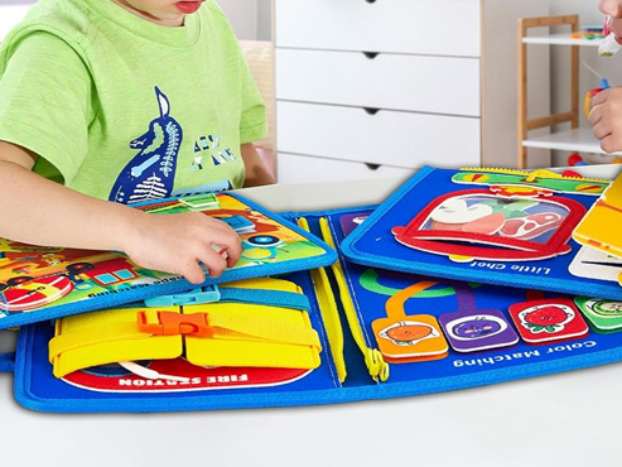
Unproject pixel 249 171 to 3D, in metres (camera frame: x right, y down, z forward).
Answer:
(-0.07, -0.07, 1.09)

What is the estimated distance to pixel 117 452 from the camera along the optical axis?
40 cm

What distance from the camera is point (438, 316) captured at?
1.75 ft

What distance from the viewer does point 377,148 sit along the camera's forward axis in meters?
2.70

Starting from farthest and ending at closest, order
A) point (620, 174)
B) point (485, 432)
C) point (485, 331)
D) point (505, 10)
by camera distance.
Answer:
point (505, 10) → point (620, 174) → point (485, 331) → point (485, 432)

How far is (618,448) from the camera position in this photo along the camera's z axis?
0.40 metres

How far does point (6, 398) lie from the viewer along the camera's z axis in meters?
0.46

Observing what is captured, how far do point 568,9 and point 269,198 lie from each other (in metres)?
2.07

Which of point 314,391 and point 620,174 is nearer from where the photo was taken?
point 314,391

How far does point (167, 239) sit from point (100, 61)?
30 cm

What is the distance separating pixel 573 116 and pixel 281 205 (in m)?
2.02

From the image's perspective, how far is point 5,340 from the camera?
0.52 metres

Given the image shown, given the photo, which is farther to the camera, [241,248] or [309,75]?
[309,75]

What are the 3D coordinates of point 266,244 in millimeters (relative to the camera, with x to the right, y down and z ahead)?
(-28, 7, 615)

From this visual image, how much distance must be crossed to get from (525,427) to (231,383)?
5.4 inches

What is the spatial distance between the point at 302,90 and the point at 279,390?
2415mm

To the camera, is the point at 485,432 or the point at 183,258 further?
the point at 183,258

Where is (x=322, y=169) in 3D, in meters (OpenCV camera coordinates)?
(0.03, -0.19, 2.84)

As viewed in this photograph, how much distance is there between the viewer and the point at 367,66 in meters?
2.65

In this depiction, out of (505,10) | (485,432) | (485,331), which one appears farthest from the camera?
(505,10)

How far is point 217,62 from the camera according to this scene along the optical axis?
3.26 feet

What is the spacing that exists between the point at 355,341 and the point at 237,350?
67mm

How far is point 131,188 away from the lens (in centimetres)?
86
